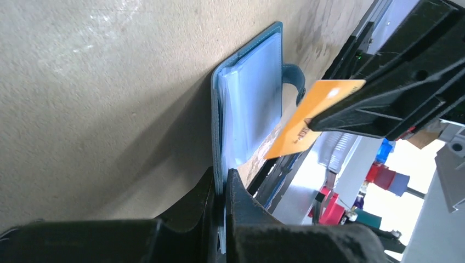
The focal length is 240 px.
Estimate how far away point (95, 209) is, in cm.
11.8
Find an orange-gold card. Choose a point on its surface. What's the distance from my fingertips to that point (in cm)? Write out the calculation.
Where the fingertips would meet: at (223, 172), depth ≈ 14.8 cm
Orange-gold card: at (328, 92), depth ≈ 16.1 cm
Ahead = object depth - fingertip depth = 16.1 - 14.8 = 1.3 cm
Right of the fingertips ≈ 7.2 cm
Down from the fingertips ≈ -5.2 cm
Distance = √(ahead² + right² + down²) = √(1.3² + 7.2² + (-5.2)²) = 9.0 cm
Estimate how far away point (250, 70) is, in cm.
16.1
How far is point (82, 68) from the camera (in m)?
0.089
